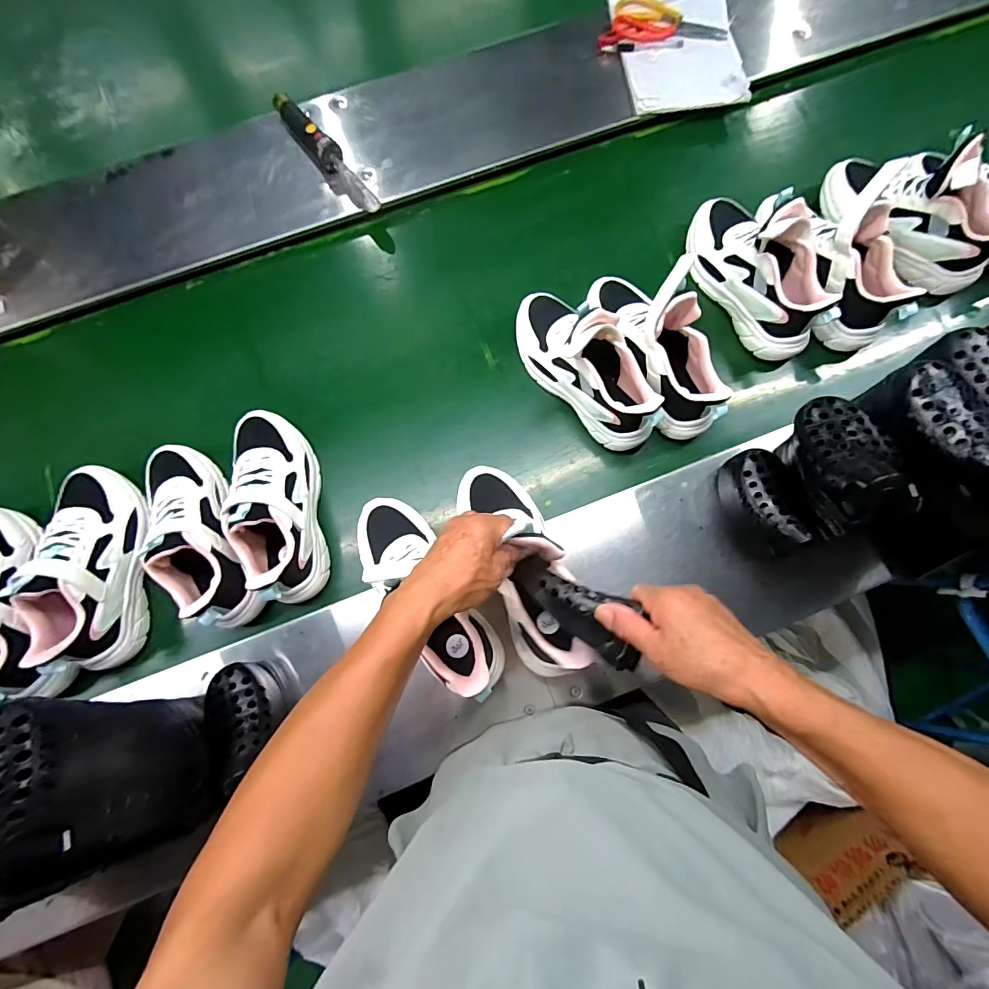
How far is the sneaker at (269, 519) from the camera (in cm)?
57.2
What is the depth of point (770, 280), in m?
0.574
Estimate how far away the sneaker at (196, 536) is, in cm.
56.2
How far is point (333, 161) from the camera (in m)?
0.678
